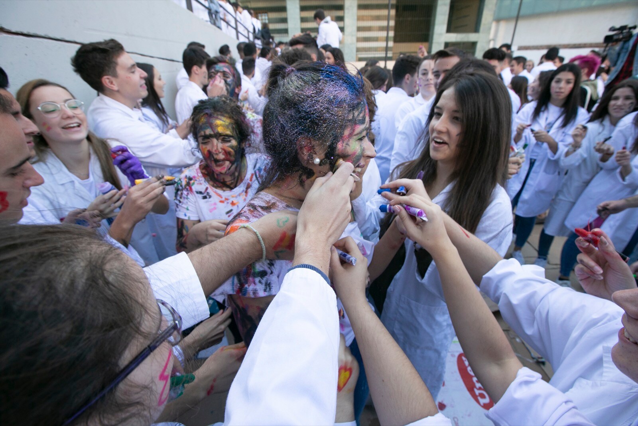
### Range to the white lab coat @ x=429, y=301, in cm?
89.5

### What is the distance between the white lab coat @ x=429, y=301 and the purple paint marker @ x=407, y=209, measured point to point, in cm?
33.3

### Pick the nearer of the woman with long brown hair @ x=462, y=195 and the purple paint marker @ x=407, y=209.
purple paint marker

